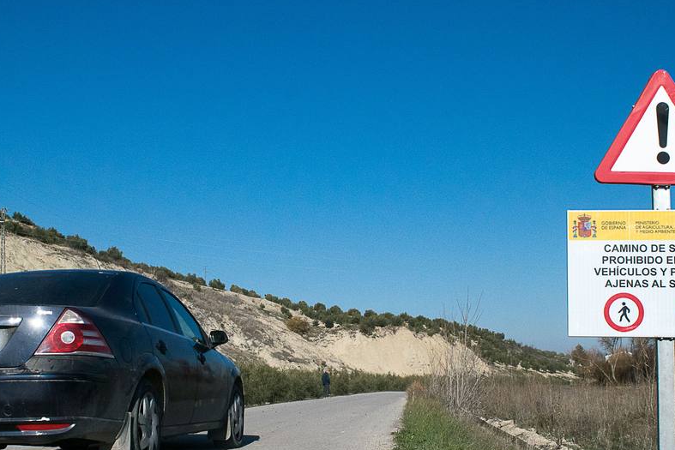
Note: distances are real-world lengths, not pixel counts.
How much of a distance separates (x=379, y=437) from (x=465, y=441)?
2828 millimetres

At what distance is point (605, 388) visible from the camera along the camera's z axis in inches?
649

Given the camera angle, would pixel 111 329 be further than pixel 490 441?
No

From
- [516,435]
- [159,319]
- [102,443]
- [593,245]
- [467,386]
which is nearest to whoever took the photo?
[593,245]

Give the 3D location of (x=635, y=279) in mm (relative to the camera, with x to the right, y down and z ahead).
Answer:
(1579, 294, 4255)

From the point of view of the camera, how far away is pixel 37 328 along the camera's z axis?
18.2 ft

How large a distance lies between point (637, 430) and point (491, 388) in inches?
281

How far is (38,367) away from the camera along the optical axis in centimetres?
545

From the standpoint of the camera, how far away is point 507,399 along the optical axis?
58.8 ft

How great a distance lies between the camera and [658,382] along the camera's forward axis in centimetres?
428

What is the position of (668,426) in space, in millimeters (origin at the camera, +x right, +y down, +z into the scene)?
(1750, 1069, 4212)

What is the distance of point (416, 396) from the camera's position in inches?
1027

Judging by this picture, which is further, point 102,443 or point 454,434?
point 454,434

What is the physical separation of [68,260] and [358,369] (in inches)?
1230

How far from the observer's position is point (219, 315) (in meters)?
59.1

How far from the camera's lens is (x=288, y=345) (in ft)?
207

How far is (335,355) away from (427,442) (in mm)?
66604

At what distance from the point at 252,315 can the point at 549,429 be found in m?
53.6

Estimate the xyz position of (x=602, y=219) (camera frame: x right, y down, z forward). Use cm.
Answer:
(141, -2, 431)

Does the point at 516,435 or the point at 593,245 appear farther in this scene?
the point at 516,435

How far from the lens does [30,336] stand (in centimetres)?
553

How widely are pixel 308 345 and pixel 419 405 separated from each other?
51527 mm

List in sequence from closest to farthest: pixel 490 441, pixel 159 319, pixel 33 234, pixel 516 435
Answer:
pixel 159 319, pixel 490 441, pixel 516 435, pixel 33 234
